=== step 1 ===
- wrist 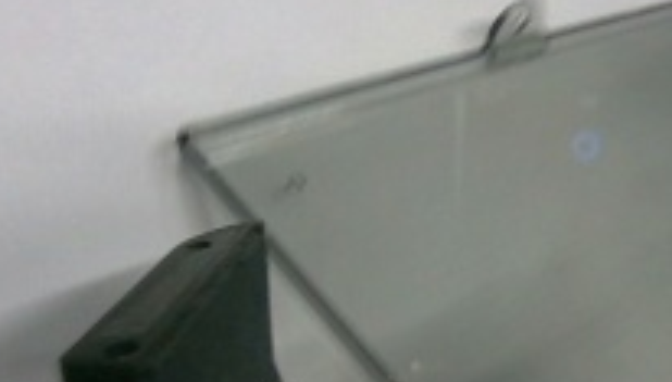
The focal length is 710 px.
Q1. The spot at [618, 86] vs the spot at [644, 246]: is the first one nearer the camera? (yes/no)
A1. No.

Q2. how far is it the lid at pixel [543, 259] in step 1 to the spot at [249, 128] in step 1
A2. Approximately 6.6 centimetres.

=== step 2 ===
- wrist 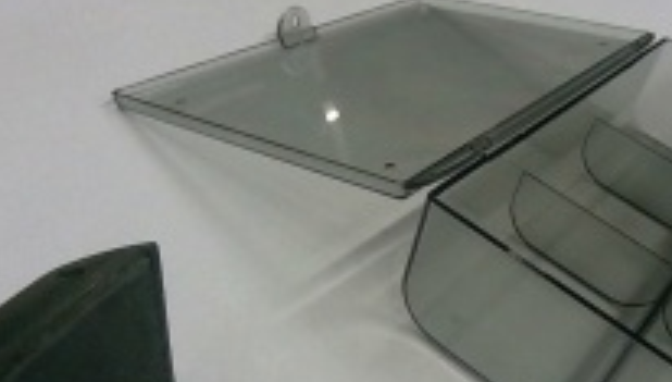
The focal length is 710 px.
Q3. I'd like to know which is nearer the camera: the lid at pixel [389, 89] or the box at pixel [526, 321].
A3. The box.

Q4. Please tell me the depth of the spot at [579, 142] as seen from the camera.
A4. Approximately 26.4 centimetres.

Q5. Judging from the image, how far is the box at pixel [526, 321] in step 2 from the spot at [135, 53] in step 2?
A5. Approximately 18.7 centimetres.

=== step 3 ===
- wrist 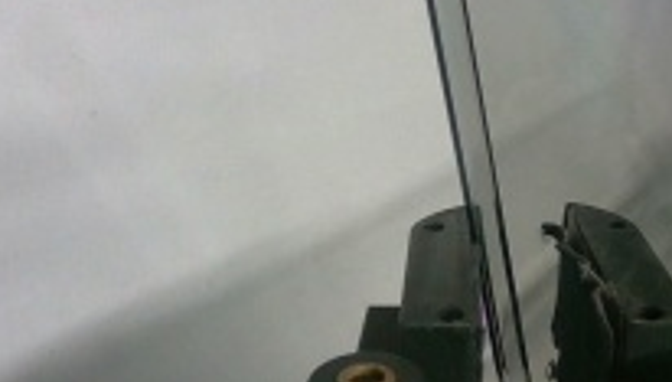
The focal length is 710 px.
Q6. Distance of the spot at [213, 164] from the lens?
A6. Approximately 16.3 centimetres.

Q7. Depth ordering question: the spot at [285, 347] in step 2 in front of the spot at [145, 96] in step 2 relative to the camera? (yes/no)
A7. Yes.

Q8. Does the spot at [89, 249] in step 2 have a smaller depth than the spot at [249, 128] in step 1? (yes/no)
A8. No.

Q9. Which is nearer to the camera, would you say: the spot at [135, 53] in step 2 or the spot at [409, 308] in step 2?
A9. The spot at [409, 308] in step 2.

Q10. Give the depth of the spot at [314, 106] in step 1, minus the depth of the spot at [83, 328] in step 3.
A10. 2.1 centimetres.

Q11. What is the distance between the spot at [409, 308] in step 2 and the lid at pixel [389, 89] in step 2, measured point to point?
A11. Approximately 12.5 centimetres.

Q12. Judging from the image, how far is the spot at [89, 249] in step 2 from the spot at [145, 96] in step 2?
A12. Approximately 7.6 centimetres.

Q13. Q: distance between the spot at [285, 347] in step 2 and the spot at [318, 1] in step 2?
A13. Approximately 20.9 centimetres.

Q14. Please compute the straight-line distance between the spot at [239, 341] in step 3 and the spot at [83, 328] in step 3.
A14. Approximately 2.8 centimetres.

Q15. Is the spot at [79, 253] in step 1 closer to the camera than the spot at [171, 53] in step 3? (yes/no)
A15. Yes.

